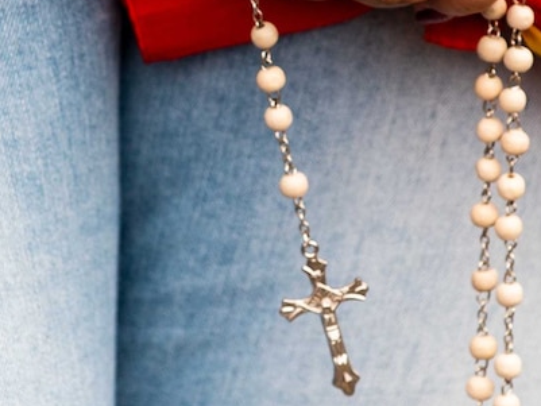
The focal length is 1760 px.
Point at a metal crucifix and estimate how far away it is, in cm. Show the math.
Pixel: (328, 314)
Opposite edges: (310, 244), (348, 394)
Span in pixels = sqrt((348 - 310)^2 + (394 - 244)^2) = 155 px
Real span ≈ 3.9 cm
Depth = focal length * real span / span in pixels = 1760 * 3.9 / 155 = 44.3 cm
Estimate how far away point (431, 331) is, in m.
0.470
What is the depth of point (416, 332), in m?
0.469
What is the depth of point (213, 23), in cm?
43.9
